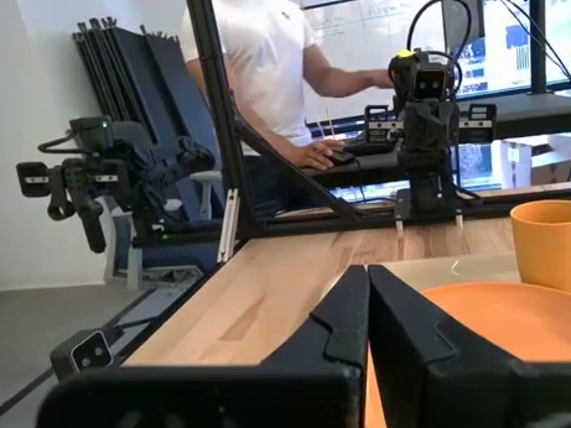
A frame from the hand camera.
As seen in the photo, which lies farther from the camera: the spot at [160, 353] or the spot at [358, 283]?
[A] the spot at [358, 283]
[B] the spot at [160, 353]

[B]

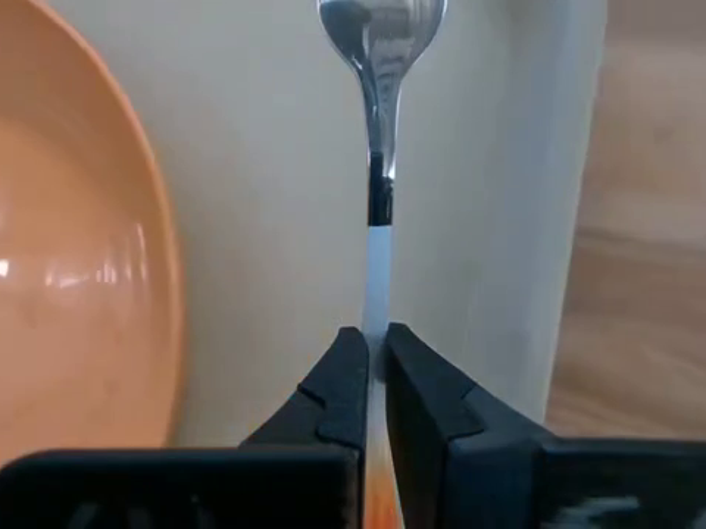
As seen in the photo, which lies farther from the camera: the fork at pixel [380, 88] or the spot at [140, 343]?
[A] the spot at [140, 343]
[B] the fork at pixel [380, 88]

[A]

